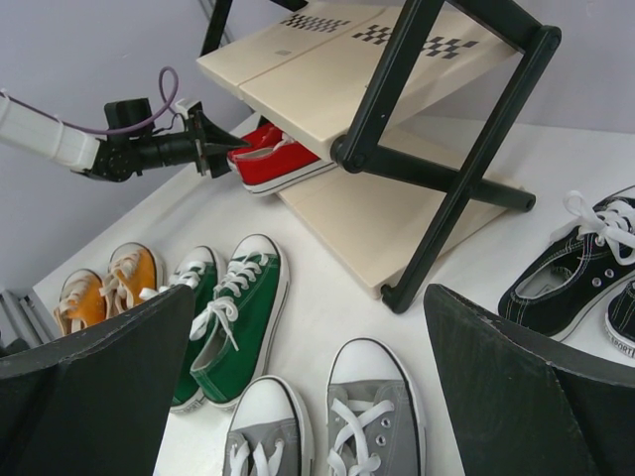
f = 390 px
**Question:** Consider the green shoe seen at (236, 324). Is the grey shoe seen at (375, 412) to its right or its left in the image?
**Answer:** right

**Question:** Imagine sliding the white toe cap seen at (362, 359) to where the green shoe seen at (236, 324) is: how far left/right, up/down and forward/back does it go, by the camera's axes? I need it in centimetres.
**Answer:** left 13.6, up 1.9 and forward 6.7

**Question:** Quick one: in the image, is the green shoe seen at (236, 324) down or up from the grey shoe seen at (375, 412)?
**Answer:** up

